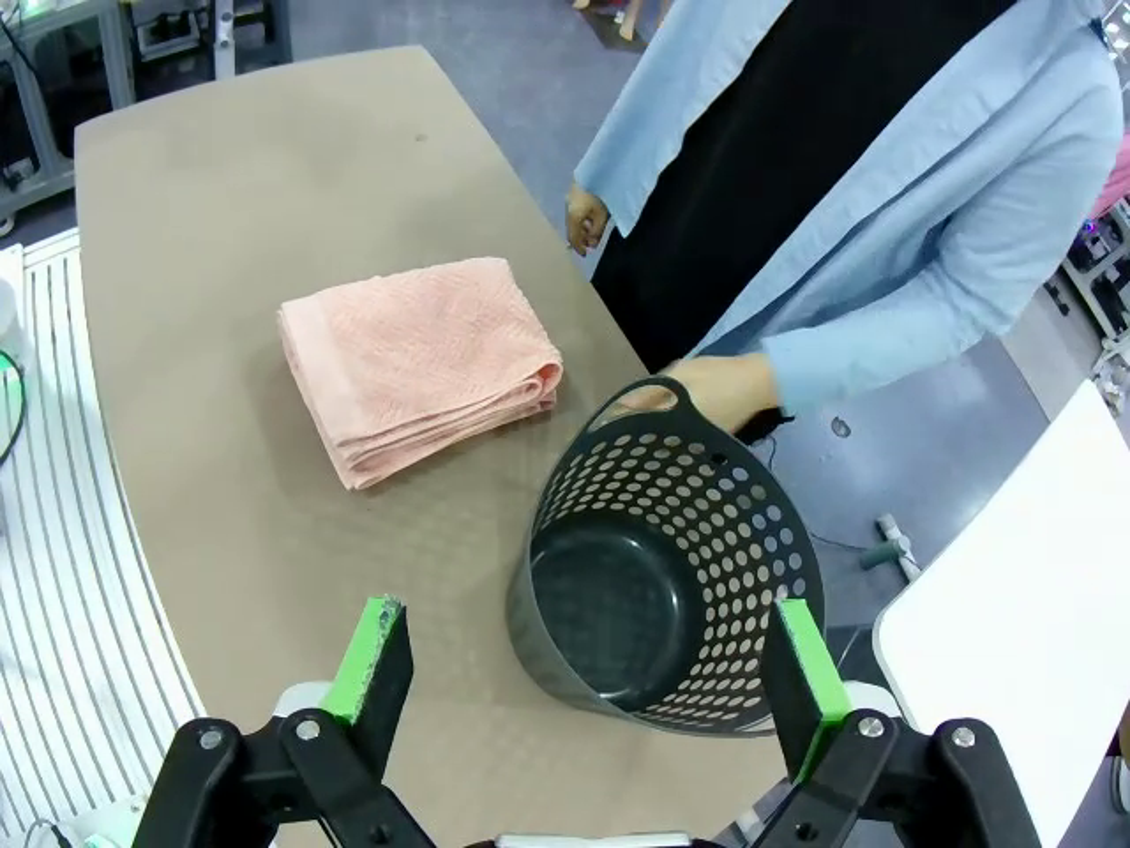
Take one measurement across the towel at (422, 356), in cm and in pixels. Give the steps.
Physical size ≈ 18.5 cm
Edges: (388, 276), (458, 440)
Size in the image = √((458 - 388)² + (440 - 276)²) = 178 px
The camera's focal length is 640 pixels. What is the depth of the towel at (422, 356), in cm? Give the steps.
Depth = focal length · physical size / size in the image = 640 · 18.5 / 178 = 66.5 cm
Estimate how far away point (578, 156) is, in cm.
222.5
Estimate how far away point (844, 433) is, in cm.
202.1
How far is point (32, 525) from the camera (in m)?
0.58
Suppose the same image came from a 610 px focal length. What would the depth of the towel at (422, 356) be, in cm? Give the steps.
Depth = focal length · physical size / size in the image = 610 · 18.5 / 178 = 63.4 cm
